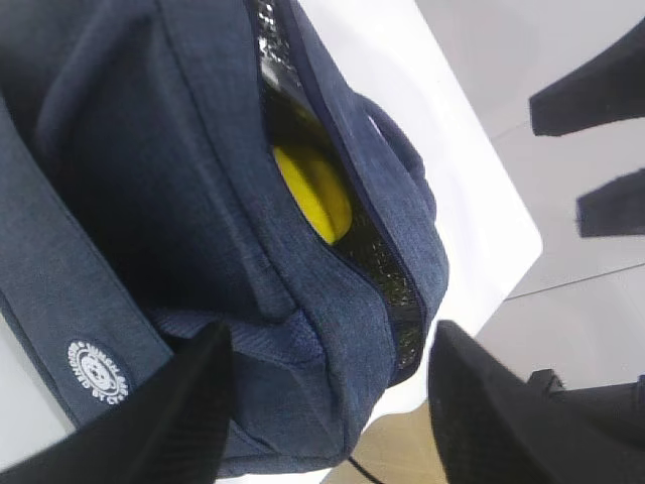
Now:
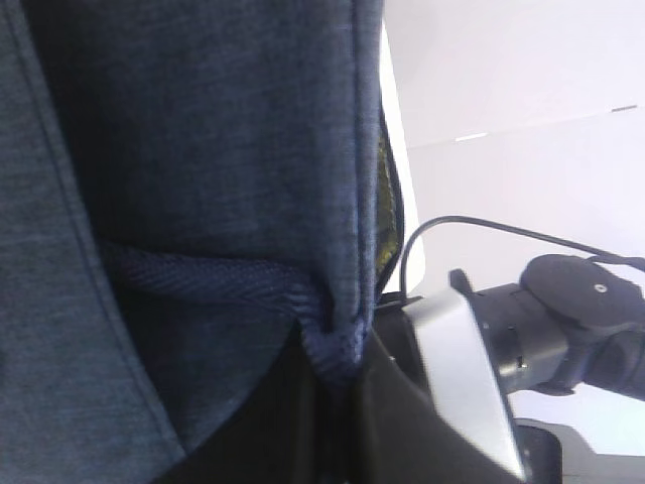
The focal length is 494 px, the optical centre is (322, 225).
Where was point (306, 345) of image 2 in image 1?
on the gripper
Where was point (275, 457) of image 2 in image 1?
on the gripper
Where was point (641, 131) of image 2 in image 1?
out of view
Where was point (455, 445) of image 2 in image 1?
on the gripper
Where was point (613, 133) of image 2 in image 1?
out of view
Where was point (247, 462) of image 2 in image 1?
on the gripper
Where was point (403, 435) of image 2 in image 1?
on the gripper
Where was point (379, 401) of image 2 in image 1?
on the gripper
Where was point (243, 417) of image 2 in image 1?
on the gripper
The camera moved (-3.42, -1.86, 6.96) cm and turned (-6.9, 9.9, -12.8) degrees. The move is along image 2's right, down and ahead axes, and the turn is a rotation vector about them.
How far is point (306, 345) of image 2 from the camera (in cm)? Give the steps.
Same point in image 1: it moves with the camera, so can't triangulate
Depth by eye ≈ 10.0 cm
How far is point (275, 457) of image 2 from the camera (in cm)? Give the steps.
Same point in image 1: it moves with the camera, so can't triangulate
Depth by eye ≈ 6.7 cm
